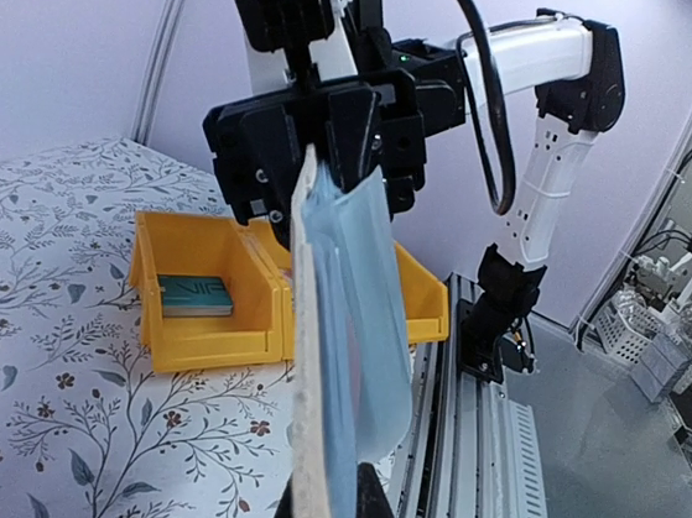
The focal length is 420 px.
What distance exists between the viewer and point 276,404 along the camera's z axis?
360mm

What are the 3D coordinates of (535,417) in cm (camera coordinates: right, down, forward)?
(24.5, 20.2, 48.2)

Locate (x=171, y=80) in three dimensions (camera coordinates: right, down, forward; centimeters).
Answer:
(-37.4, -38.8, 80.5)

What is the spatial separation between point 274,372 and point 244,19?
0.33m

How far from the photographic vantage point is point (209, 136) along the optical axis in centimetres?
17.8

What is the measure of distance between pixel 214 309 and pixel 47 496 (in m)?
0.26

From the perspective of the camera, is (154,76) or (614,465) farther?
(154,76)

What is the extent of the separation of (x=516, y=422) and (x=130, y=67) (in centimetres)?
91.6

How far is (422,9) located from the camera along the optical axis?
64.5 centimetres

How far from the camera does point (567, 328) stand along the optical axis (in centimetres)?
77.7

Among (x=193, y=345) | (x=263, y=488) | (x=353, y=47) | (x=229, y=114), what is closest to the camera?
(x=229, y=114)

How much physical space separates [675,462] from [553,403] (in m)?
0.28

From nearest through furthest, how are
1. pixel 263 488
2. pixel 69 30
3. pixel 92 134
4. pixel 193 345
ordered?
1. pixel 263 488
2. pixel 193 345
3. pixel 69 30
4. pixel 92 134

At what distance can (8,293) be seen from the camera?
0.32 m

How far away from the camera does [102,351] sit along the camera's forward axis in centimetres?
32.3

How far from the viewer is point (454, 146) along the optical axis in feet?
2.38

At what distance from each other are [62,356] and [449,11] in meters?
0.75

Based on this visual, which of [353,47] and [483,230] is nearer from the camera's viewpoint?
[353,47]

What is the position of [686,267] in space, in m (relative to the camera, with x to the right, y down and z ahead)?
(1.046, 0.021, 1.009)

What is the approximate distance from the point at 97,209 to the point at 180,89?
16.24 inches

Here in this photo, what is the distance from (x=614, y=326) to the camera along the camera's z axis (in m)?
0.77

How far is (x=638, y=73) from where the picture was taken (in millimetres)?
582

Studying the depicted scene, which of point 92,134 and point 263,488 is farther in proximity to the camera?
point 92,134
